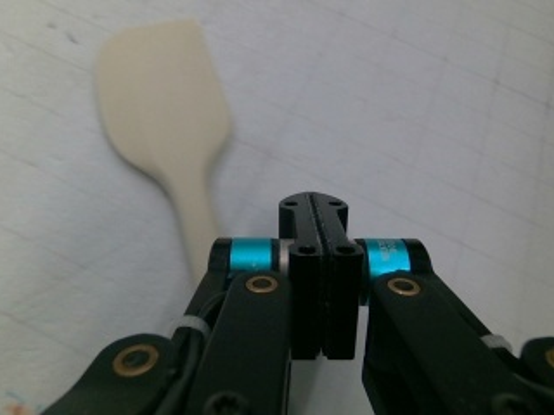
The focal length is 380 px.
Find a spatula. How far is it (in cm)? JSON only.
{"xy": [165, 113], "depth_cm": 13.1}
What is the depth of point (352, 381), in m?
0.105
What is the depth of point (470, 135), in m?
0.147
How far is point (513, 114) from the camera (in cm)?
15.5
